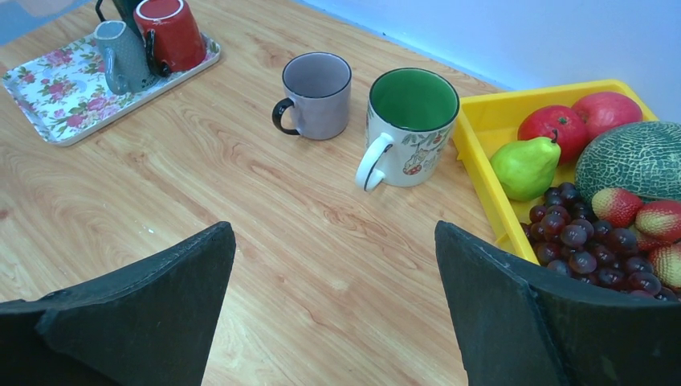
<question>depth from camera for point (452, 300)
Report lengths in mm. No need to be exact.</question>
<answer>131</answer>
<question>Tell me the distance from the viewpoint to the red mug at (170, 33). Report lengths in mm. No need to be exact.</question>
<answer>520</answer>
<question>What is the distance between the camera and the grey mug at (120, 55) (mm)? No need to be exact.</question>
<answer>496</answer>
<question>quick check: the yellow fruit bin at (482, 121) or point (460, 257) closer to cam?</question>
<answer>point (460, 257)</answer>
<question>how far away is point (336, 150) from the camera in this shot
Report lengths in mm. No need to be exact.</question>
<answer>487</answer>
<question>For this image, determine the depth of point (160, 277). Report lengths in mm. No need to be exact.</question>
<answer>88</answer>
<question>Depth-wise, which is further back, point (298, 75) or point (422, 326)?</question>
<answer>point (298, 75)</answer>
<question>Please report the distance between the lens and point (311, 317). Report lengths in mm. No need to be exact.</question>
<answer>368</answer>
